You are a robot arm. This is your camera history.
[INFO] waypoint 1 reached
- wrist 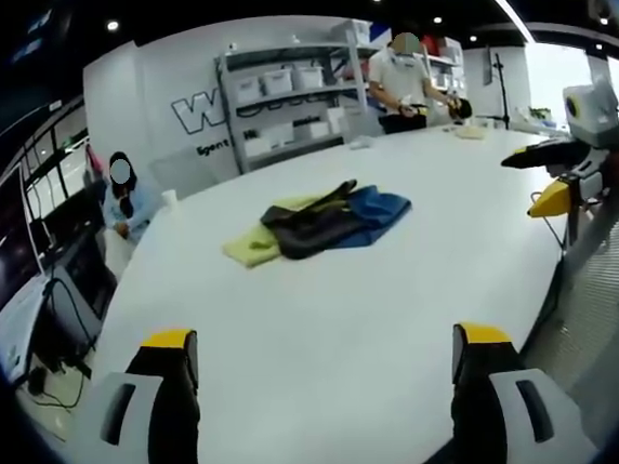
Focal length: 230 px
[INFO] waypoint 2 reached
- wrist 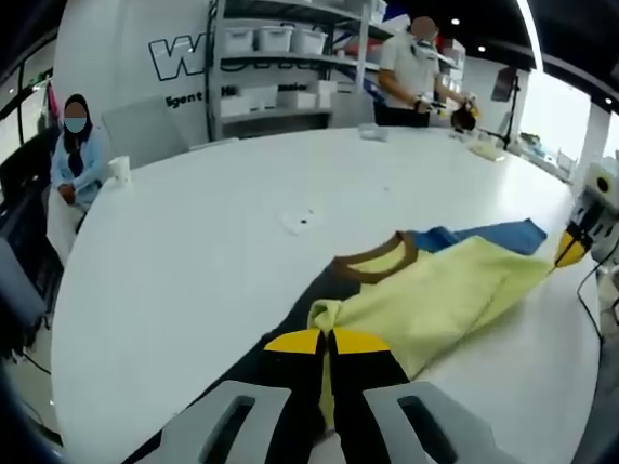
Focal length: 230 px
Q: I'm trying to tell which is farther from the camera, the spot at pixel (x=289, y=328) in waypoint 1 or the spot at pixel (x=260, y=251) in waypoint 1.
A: the spot at pixel (x=260, y=251) in waypoint 1
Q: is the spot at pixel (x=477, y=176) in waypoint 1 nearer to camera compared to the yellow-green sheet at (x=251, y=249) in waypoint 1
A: no
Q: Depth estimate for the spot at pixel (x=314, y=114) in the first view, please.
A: 279.2cm
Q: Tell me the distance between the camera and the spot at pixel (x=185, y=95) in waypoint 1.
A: 202.4cm
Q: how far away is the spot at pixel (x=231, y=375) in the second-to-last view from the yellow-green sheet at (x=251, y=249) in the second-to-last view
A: 23.8cm
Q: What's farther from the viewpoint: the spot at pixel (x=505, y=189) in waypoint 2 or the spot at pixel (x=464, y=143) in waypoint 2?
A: the spot at pixel (x=464, y=143) in waypoint 2
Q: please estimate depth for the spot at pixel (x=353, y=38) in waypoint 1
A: 197.2cm
